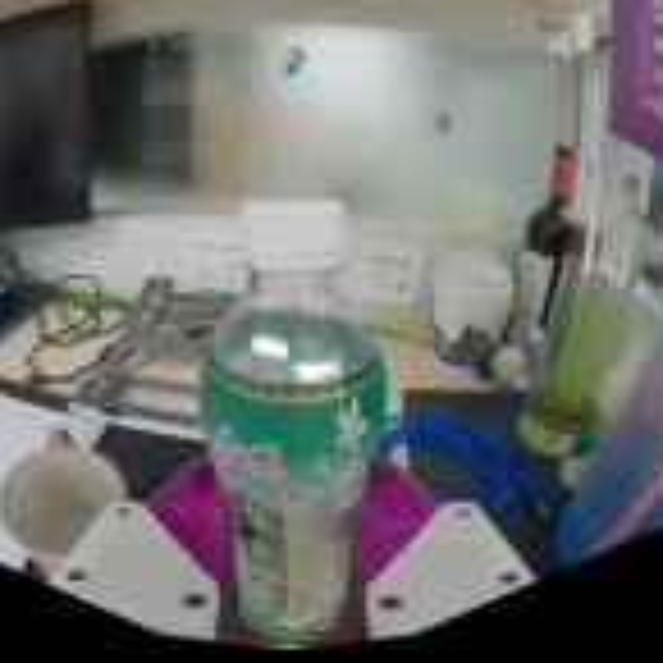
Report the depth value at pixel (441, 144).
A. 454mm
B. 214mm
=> A
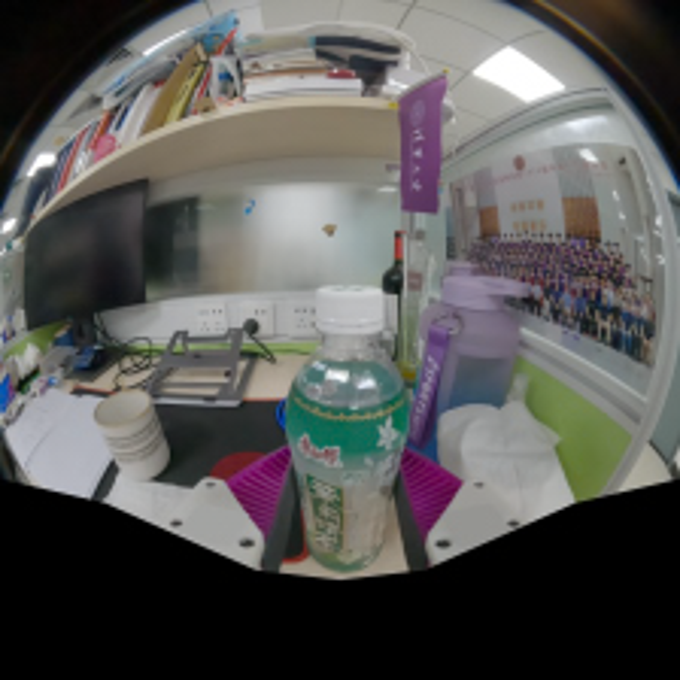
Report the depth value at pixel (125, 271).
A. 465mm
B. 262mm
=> A
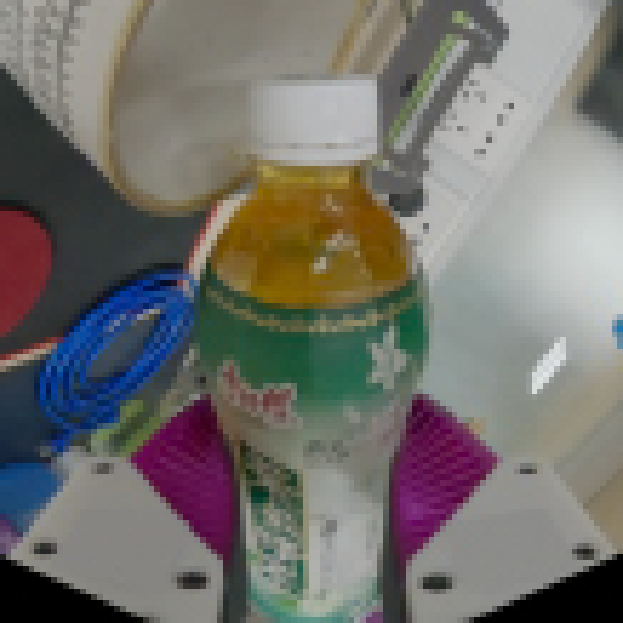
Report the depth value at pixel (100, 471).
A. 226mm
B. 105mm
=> B
